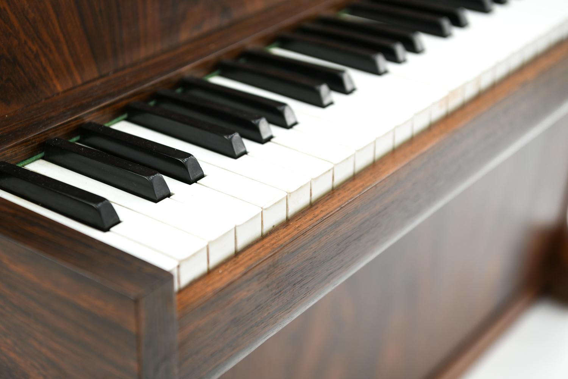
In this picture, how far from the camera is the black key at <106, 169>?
670 mm
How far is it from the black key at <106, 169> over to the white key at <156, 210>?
53 mm
